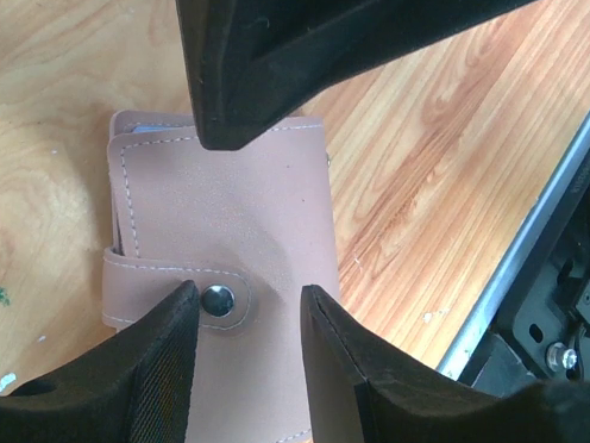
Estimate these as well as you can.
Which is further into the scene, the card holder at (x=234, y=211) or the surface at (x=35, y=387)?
The card holder at (x=234, y=211)
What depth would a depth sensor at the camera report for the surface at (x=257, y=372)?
16.3 cm
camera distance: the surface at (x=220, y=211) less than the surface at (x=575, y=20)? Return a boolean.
True
